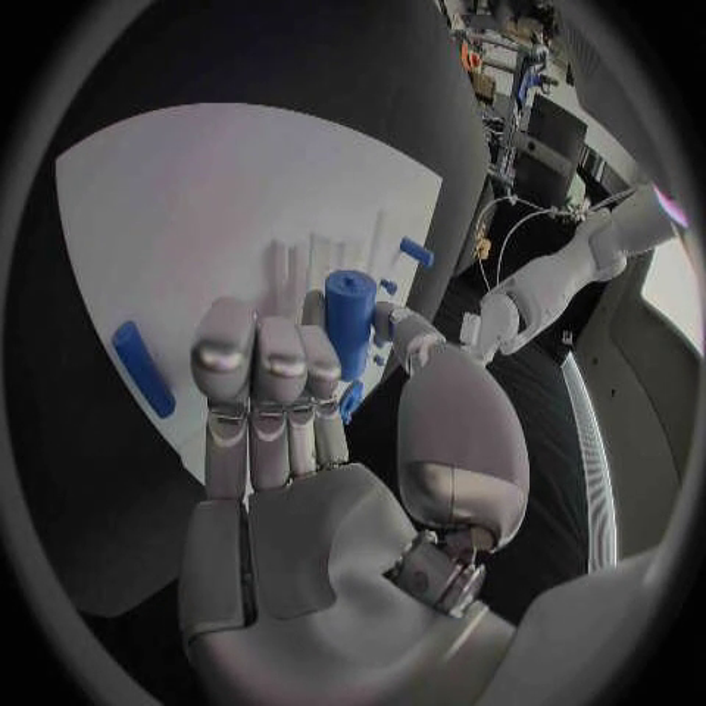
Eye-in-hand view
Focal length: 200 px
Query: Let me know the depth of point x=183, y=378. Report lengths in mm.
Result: About 103 mm.
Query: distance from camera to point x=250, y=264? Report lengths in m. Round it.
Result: About 0.11 m from the camera.
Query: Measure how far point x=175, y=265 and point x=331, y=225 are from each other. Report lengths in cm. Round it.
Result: About 11 cm apart.
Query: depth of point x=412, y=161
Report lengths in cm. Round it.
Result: Maybe 17 cm.
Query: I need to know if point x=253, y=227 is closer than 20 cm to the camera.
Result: yes
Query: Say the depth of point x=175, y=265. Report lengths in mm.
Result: Depth: 75 mm.
